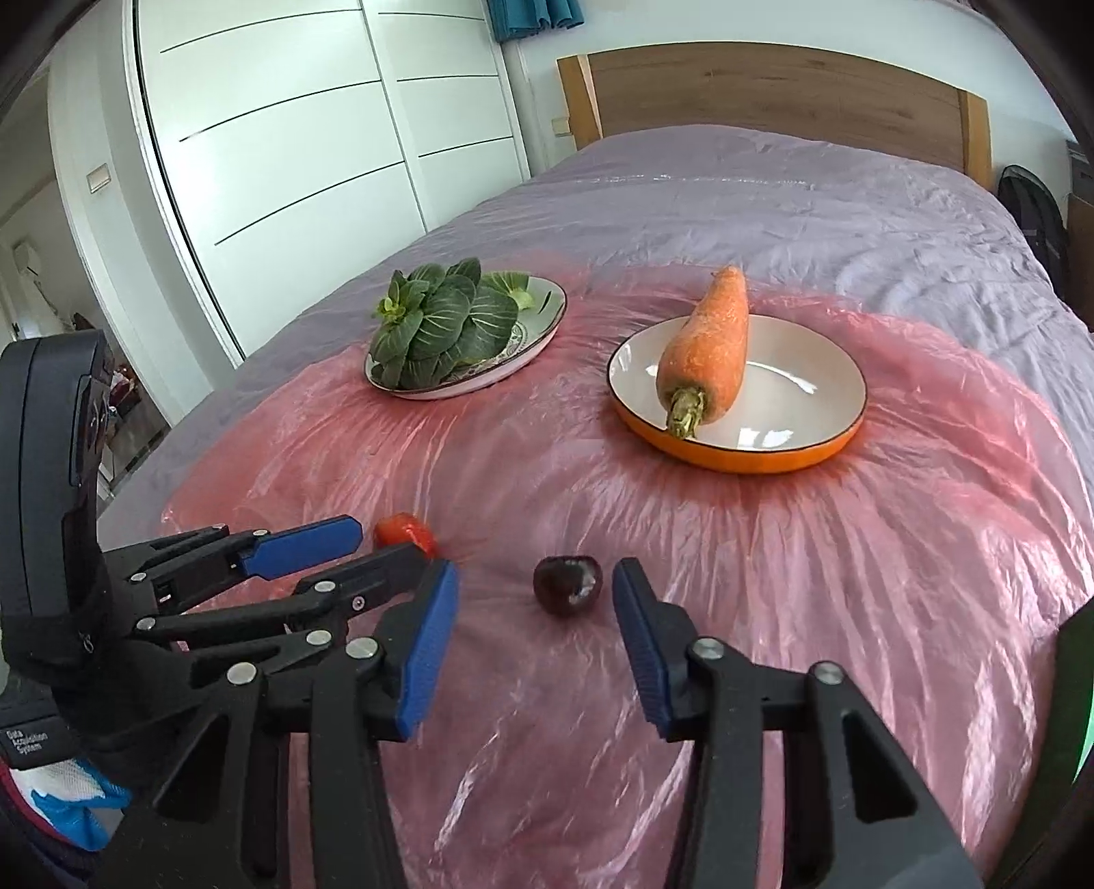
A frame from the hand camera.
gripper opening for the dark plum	2.8 centimetres
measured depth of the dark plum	15.9 centimetres
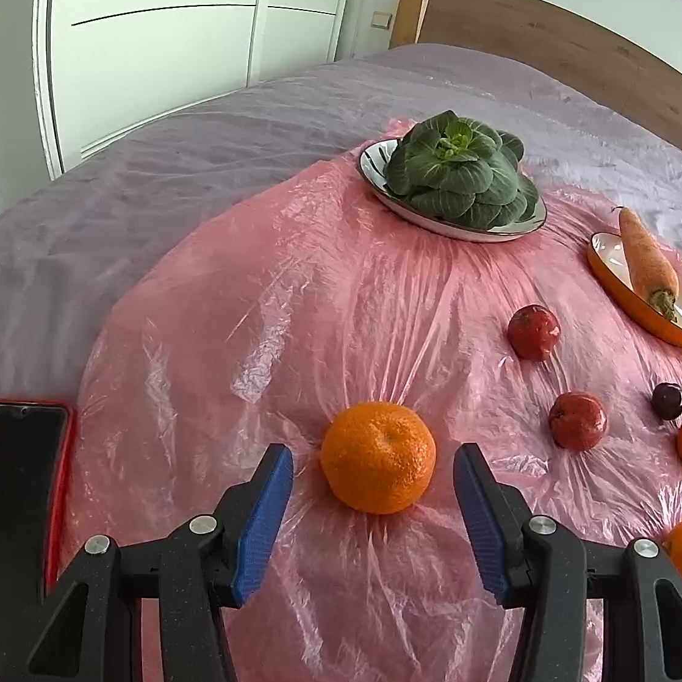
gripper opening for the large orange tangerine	4.4 centimetres
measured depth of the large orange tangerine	12.8 centimetres
